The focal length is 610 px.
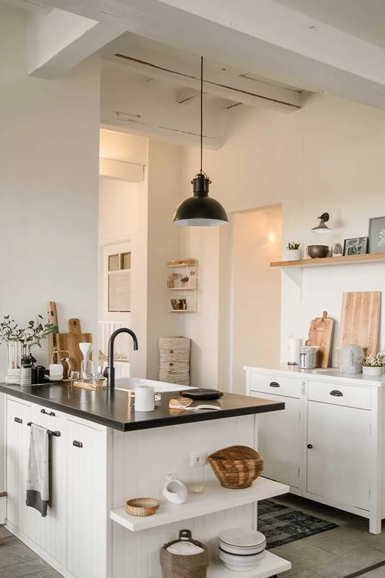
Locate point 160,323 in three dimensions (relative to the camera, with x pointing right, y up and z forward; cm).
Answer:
(-36, -38, 678)

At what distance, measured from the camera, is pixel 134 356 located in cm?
686

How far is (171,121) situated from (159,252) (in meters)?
1.50

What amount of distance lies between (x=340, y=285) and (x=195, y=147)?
258cm

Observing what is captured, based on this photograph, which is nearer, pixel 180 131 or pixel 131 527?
pixel 131 527

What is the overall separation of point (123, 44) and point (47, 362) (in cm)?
230

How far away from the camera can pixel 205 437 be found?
3.08 m

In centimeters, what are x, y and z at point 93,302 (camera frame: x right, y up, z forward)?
(-73, -10, 450)

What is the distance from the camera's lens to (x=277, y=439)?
458 centimetres

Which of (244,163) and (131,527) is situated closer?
(131,527)

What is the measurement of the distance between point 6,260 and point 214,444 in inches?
77.3

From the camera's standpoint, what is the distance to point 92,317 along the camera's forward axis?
176 inches

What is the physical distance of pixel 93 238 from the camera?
14.8ft

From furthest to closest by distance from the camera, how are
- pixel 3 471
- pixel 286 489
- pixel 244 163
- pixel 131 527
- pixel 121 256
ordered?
pixel 121 256
pixel 244 163
pixel 3 471
pixel 286 489
pixel 131 527

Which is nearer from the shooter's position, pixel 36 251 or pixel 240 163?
pixel 36 251

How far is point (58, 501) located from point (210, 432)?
0.93 metres

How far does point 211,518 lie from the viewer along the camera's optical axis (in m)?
3.06

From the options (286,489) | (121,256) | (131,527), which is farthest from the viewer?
(121,256)

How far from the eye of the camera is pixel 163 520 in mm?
2645

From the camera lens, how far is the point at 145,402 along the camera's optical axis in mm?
2925

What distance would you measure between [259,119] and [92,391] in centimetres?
333

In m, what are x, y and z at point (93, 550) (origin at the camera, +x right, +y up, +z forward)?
(-0.47, -1.25, 2.83)

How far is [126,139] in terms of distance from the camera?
6624mm
